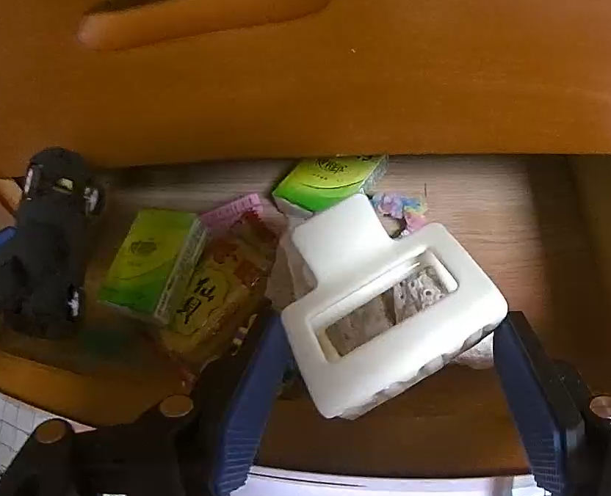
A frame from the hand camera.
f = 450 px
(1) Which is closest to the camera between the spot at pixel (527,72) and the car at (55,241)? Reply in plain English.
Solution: It's the spot at pixel (527,72).
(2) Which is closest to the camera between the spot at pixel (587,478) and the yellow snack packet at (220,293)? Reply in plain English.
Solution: It's the spot at pixel (587,478).
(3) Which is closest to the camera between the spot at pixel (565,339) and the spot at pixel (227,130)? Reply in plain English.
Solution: It's the spot at pixel (227,130).
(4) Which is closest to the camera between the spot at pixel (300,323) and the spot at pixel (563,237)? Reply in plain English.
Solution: It's the spot at pixel (300,323).
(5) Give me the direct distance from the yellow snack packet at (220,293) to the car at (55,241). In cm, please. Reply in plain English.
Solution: Looks like 9.5 cm.
